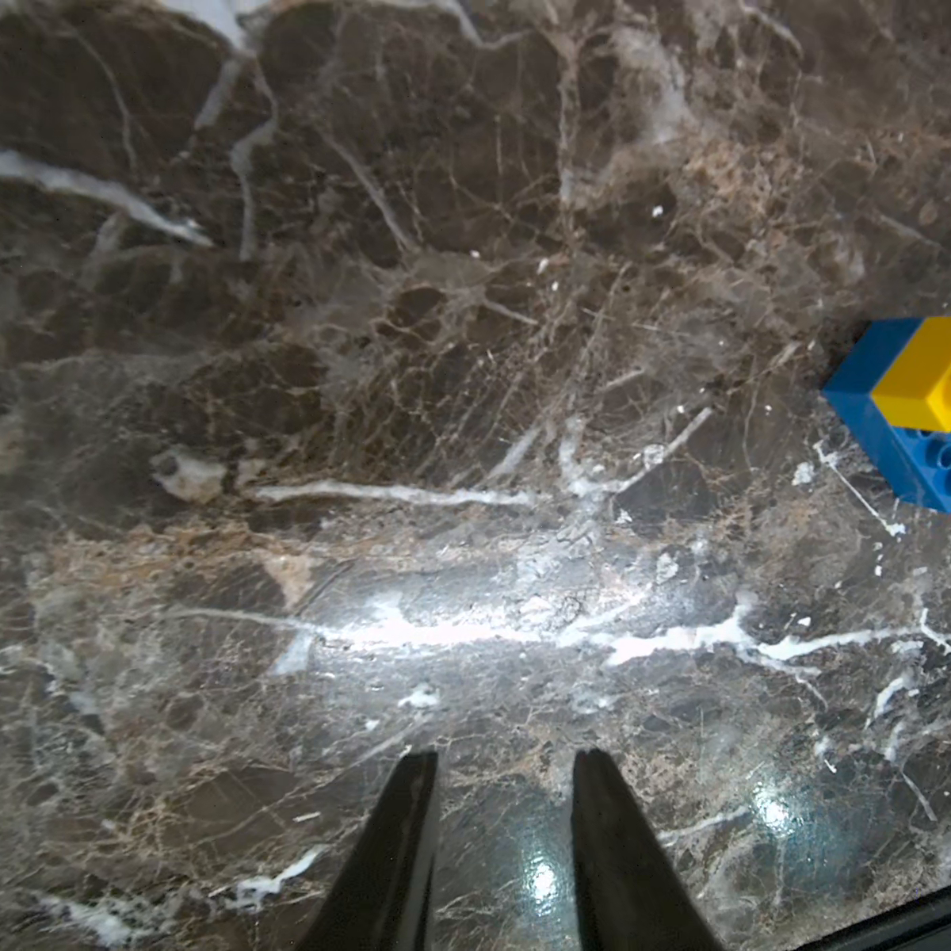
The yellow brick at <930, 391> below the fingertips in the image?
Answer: no
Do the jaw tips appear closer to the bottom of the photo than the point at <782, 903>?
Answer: no
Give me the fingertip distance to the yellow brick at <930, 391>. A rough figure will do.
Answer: 161 mm
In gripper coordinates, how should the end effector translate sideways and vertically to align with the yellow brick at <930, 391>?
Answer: right 128 mm, up 38 mm
